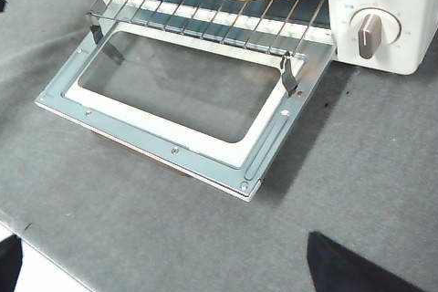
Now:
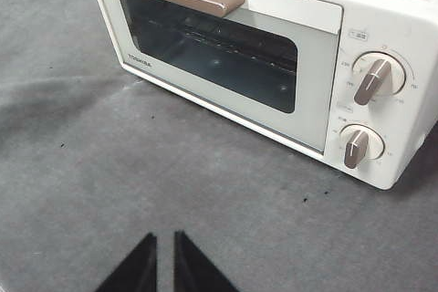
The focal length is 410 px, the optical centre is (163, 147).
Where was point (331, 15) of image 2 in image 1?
out of view
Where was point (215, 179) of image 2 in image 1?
[229, 105]
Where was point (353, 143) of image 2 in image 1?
[365, 30]
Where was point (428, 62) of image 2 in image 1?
out of view
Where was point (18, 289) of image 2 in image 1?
[59, 251]
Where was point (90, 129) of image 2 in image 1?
[94, 83]
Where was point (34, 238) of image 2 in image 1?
[63, 201]
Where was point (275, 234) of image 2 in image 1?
[299, 146]
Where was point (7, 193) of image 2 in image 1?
[29, 164]
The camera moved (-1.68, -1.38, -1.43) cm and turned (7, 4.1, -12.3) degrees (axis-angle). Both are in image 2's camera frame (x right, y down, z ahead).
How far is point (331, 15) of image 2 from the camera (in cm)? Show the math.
In image 1: out of view, so can't triangulate
Estimated depth ~ 29.0 cm
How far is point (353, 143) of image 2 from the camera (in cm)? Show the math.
In image 1: (365, 30)
Lens distortion: small
Without the rotation = (365, 30) rotated by (-7, -4.1, 12.3) degrees = (340, 125)
Parallax in y = 125 - 143 = -18 px
Pixels from centre = 125 - 147 = -22 px
Depth = (focal length * move down - pixels from centre * move ahead) / parallax = (410 * (-1.38) - (-22) * (-1.43)) / (-18) = (-565.8 - 31.46) / (-18) = -597.26 / (-18) = 33.2 cm
